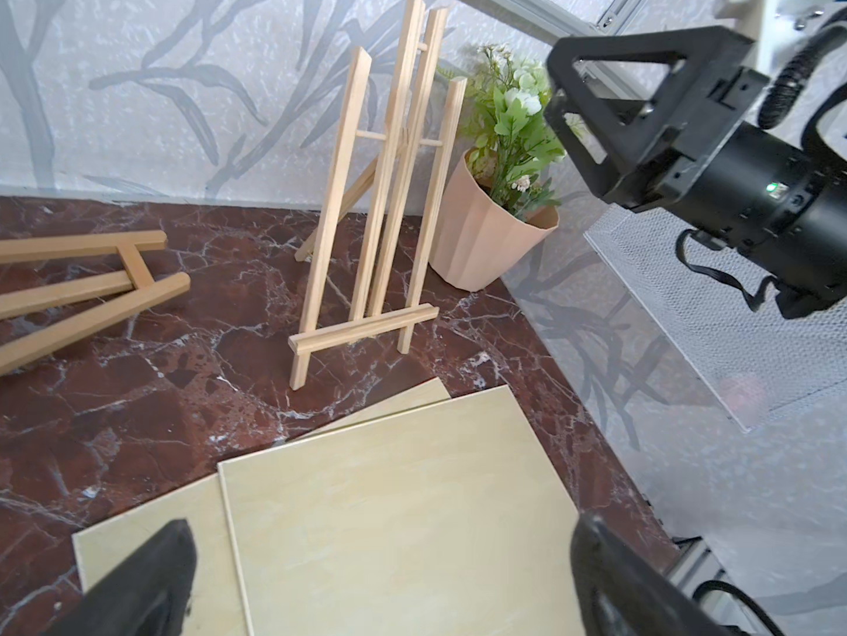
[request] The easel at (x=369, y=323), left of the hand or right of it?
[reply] left
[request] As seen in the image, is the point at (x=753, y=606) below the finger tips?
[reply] yes
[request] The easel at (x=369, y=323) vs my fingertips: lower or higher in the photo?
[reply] higher
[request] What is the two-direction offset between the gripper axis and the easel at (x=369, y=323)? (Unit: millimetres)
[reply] 14 mm left; 143 mm down
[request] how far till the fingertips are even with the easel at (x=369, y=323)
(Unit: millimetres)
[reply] approx. 373 mm
